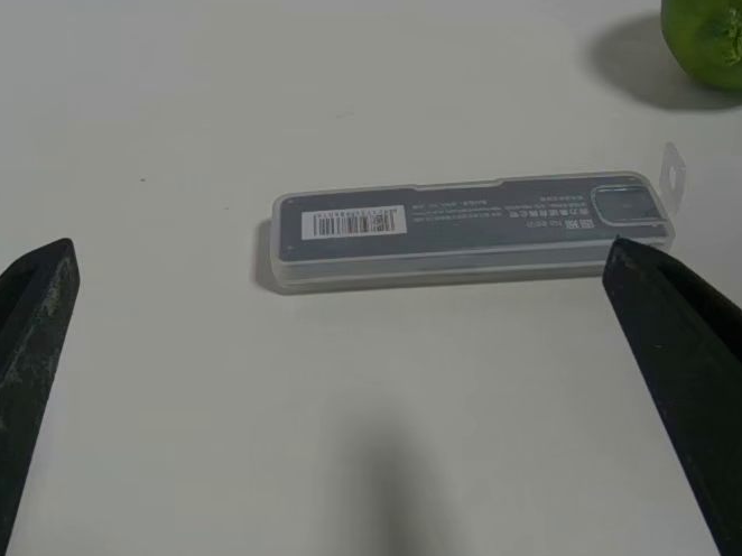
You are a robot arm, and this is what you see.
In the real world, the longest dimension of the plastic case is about 0.123 metres.
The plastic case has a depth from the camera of 0.226 metres.
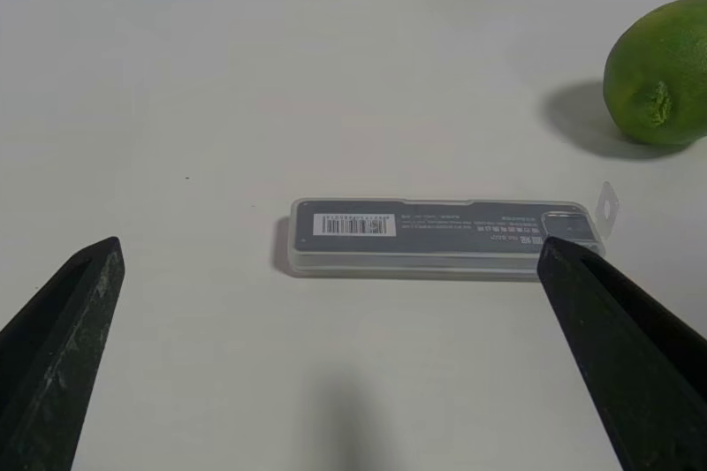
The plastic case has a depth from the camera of 0.231 metres.
